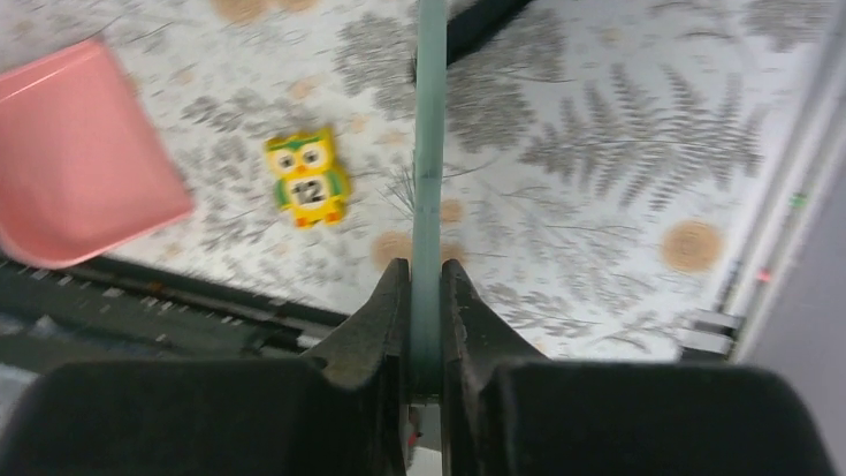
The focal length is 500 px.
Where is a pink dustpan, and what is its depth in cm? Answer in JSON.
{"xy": [70, 184], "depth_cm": 39.2}
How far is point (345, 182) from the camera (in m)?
0.370
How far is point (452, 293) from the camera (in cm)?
11.0
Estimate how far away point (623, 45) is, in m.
0.317
